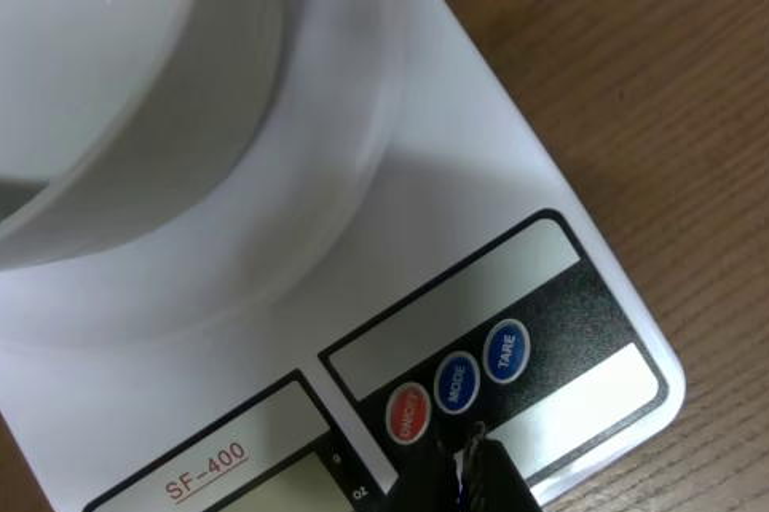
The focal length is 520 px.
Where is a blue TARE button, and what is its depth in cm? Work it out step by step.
Location: (506, 350)
Edges: (506, 319), (506, 383)
Size in pixels = 383 - 319 = 64 px
True size ≈ 1.6 cm
Distance = focal length * true size / size in pixels = 520 * 1.6 / 64 = 13.0 cm
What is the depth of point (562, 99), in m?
0.14
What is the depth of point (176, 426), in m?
0.13
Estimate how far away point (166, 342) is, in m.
0.12
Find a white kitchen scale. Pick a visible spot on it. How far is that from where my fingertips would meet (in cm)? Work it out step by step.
Where the fingertips would meet: pixel (456, 472), depth ≈ 9.5 cm
White kitchen scale: pixel (219, 433), depth ≈ 12.7 cm
Forward = object depth - fingertip depth = 12.7 - 9.5 = 3.2 cm
Right of the fingertips ≈ -5.9 cm
Down from the fingertips ≈ 0.2 cm
Straight-line distance = sqrt(forward^2 + right^2 + down^2) = sqrt(3.2^2 + (-5.9)^2 + 0.2^2) = 6.7 cm
